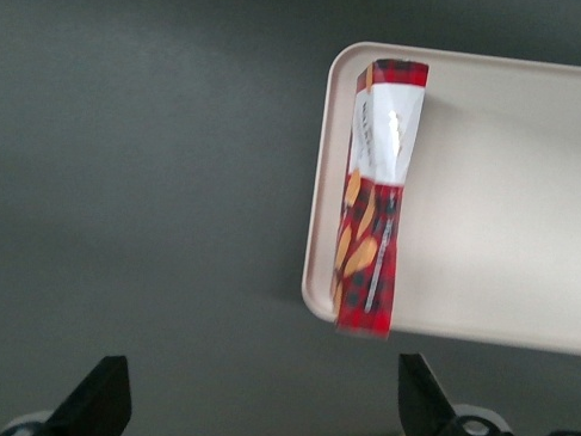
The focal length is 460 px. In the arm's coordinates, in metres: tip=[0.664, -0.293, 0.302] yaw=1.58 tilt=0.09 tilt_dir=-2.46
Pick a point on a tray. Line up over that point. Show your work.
Tray: pixel (536, 237)
Where the gripper would land: (297, 233)
Gap right in the picture ~ 0.231 m
Gap up in the picture ~ -0.004 m
Picture right, in the arm's axes = (cos(yaw), sin(yaw)) = (cos(1.58), sin(1.58)) = (-0.009, 1.000)
Picture up, in the arm's axes = (-sin(yaw), cos(yaw)) = (-1.000, -0.009)
Move = gap right * picture right + gap up * picture up = 0.231 * (-0.009, 1.000) + (-0.004) * (-1.000, -0.009) = (0.002, 0.231) m
New position = tip + move = (0.664, -0.293) + (0.002, 0.231) = (0.666, -0.062) m
Distance to move = sqrt(0.002**2 + 0.231**2) = 0.231 m
Lined up already (within 0.02 m)? 0.231 >= 0.02, so no
